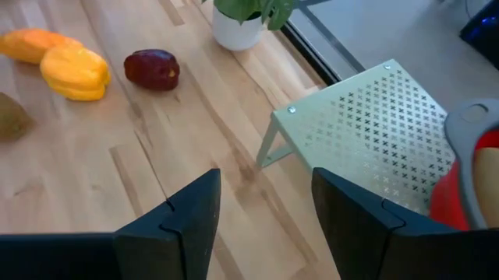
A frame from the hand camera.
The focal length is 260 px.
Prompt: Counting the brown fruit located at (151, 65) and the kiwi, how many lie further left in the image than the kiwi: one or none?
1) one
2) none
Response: 2)

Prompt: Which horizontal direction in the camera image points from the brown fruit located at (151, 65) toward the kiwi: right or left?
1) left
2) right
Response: 1)

